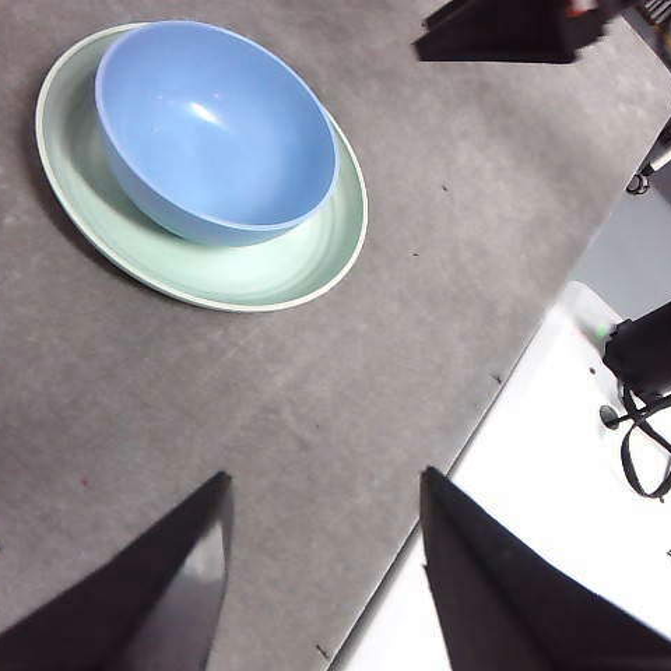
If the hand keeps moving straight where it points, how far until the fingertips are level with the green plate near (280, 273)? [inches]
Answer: 10.8
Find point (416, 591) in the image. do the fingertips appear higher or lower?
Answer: Higher.
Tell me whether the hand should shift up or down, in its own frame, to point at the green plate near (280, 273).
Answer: down
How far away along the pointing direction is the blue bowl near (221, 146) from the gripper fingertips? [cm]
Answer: 31.5
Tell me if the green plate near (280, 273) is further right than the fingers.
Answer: No.
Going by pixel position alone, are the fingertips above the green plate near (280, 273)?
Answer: No.
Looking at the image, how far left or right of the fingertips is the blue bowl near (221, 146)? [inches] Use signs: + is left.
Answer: 2.7
